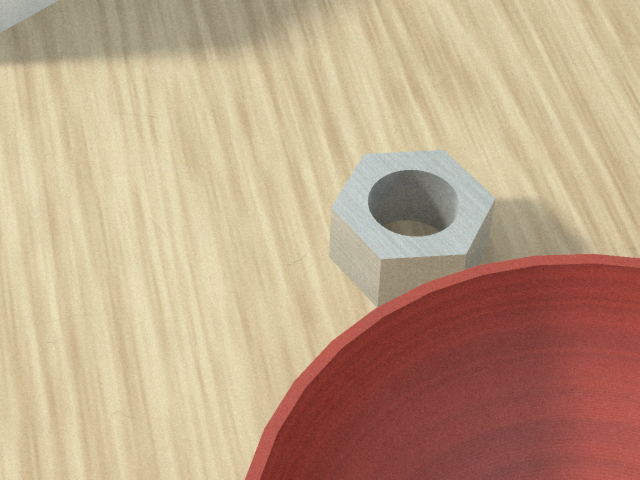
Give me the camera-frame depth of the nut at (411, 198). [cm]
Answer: The distance from the camera to the nut at (411, 198) comes out to 41.2 cm.
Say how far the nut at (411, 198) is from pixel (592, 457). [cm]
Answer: A string stretched from the nut at (411, 198) to pixel (592, 457) would measure 9.4 cm.
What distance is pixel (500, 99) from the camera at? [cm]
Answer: Seen from the camera, pixel (500, 99) lies at a depth of 45.3 cm.
